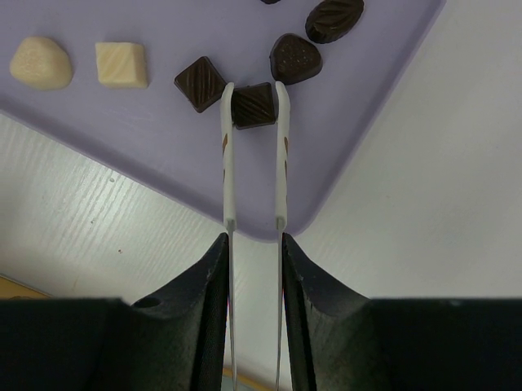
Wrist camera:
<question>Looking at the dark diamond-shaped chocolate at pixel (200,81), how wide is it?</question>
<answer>About 2.4 cm</answer>
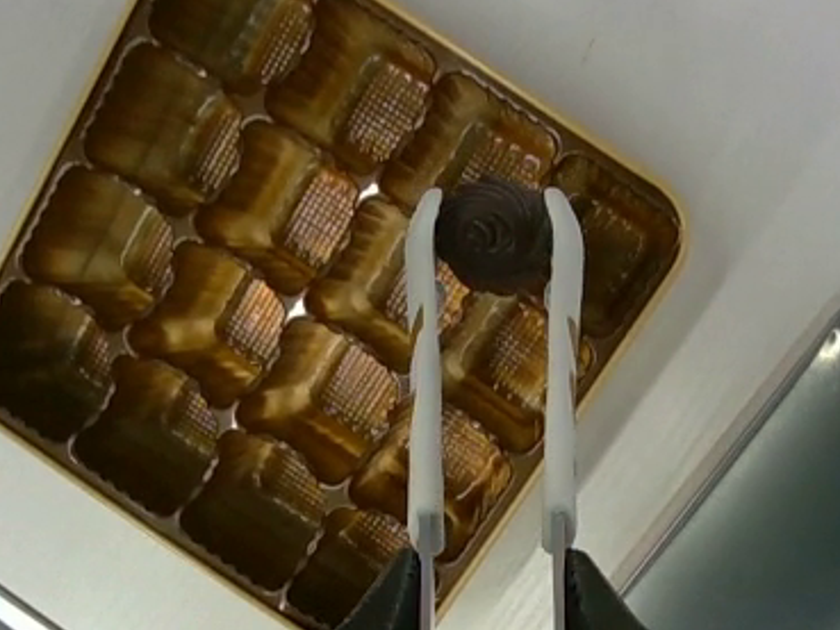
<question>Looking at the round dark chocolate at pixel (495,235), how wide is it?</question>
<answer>About 2.5 cm</answer>
